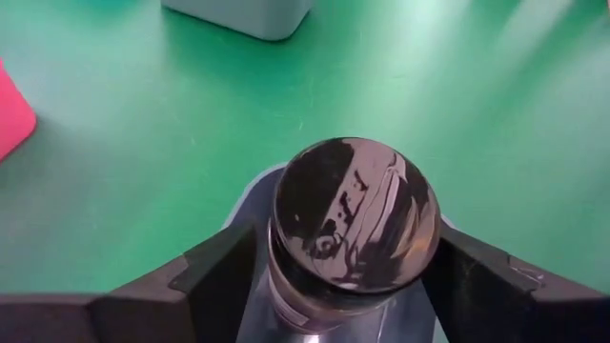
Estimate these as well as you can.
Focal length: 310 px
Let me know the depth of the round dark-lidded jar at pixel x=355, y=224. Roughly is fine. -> Roughly 8 centimeters.
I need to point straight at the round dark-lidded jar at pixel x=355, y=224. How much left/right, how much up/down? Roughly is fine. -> Right: 0 centimeters, up: 2 centimeters.
